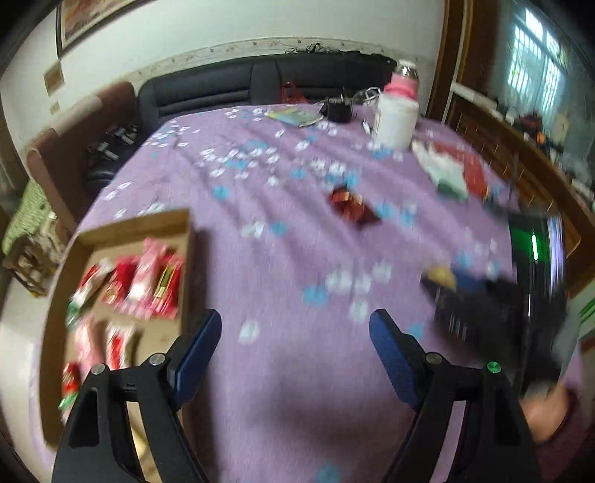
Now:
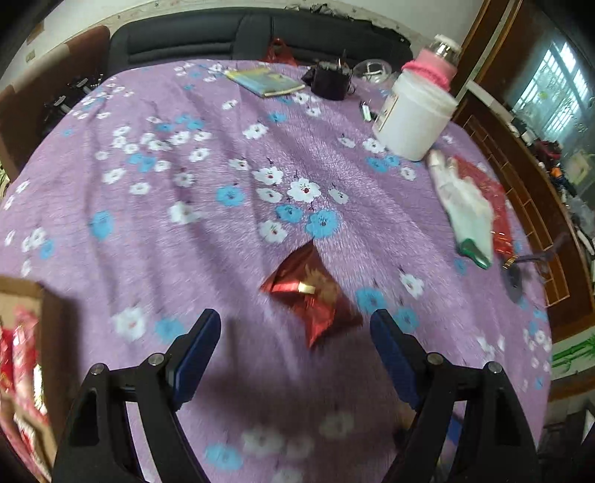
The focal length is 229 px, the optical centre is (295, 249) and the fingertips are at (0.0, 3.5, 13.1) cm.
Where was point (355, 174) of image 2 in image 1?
[365, 160]
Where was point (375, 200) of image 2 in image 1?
[379, 171]
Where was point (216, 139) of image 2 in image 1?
[280, 151]
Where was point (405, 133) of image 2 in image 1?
[391, 133]
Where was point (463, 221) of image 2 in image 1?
[440, 176]
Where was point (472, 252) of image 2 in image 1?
[448, 190]
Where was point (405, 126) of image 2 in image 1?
[390, 129]
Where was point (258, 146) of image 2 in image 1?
[306, 152]
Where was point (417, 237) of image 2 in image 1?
[407, 185]
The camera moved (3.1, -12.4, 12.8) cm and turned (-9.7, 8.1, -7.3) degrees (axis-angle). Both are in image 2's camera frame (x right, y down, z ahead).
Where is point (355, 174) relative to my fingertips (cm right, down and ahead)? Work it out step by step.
In image 1: (365, 160)
Lens distortion: too large to triangulate
Depth: about 21.6 cm
Right of the camera: about 6.0 cm
Down from the camera: about -7.6 cm
From the fingertips = (right, down, depth) - fingertips = (6.0, -7.6, 21.6) - (0.0, 3.5, 13.1) = (6.0, -11.1, 8.5) cm
Between the fingers? no
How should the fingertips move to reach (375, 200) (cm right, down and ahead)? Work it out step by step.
In image 1: (379, 171)
Lens distortion: too large to triangulate
Depth: about 20.5 cm
Right of the camera: about 7.5 cm
Down from the camera: about -4.7 cm
From the fingertips = (right, down, depth) - fingertips = (7.5, -4.7, 20.5) - (0.0, 3.5, 13.1) = (7.5, -8.2, 7.4) cm
Between the fingers? no
